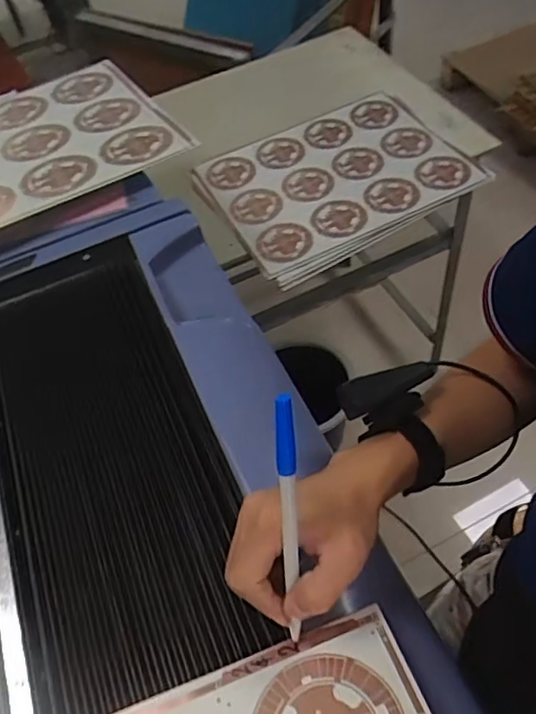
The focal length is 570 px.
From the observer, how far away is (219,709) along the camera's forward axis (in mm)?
355

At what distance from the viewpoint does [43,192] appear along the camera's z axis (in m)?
0.65

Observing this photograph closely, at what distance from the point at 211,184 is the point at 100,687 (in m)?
0.81

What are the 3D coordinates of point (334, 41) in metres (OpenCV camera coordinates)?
(0.150, -0.716, 1.305)

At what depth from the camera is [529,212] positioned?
2.00 m

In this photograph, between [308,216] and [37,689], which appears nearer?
[37,689]

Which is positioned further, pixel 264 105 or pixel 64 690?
pixel 264 105

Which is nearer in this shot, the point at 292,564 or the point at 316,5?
the point at 292,564

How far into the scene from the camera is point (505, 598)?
519mm

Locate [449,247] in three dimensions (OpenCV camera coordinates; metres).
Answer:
(0.367, -0.221, 1.162)

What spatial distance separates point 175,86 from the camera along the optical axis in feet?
3.90

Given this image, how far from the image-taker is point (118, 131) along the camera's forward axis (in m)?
0.72

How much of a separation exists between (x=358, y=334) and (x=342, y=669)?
1142 millimetres

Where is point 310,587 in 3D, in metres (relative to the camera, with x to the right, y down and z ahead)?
(0.025, 0.136, 0.338)

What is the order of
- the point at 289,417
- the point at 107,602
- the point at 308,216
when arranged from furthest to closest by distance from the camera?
the point at 308,216 > the point at 107,602 > the point at 289,417

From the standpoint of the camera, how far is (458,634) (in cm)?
56.4

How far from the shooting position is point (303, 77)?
127.5 cm

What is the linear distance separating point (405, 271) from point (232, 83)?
0.54 meters

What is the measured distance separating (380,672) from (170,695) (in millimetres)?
133

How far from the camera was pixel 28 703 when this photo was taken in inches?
14.69

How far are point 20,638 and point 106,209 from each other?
436 millimetres

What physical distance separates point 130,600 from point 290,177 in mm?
764

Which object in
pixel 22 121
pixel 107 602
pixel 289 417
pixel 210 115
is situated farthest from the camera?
pixel 210 115
